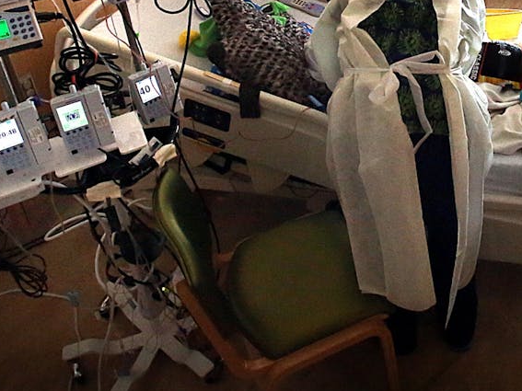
- the green chair cushion range from camera (feet): 7.2
